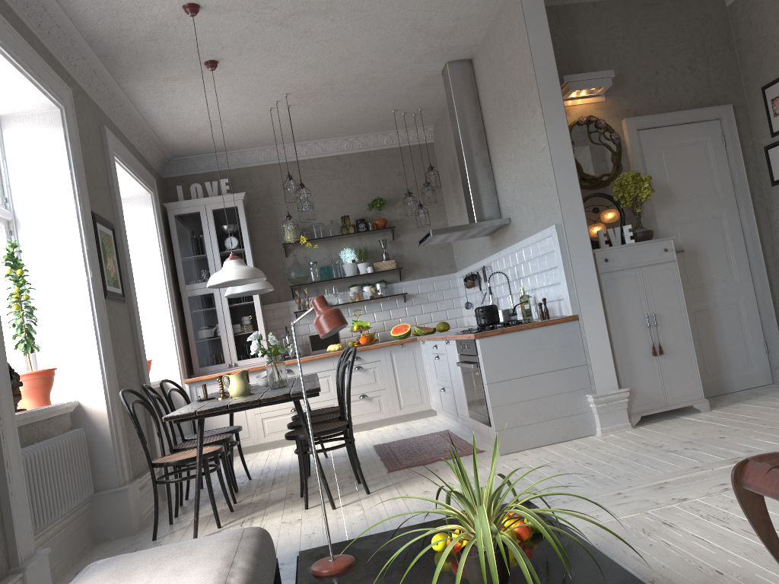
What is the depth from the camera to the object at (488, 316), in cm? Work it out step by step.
Opposite edges: (475, 319), (499, 314)
True size parallel to the image plane ≈ 17.3 cm
Size in the image = √((499 - 475)² + (319 - 314)²) = 25 px
Focal length ≈ 670 px
Depth = focal length · true size / size in the image = 670 · 17.3 / 25 = 463.6 cm
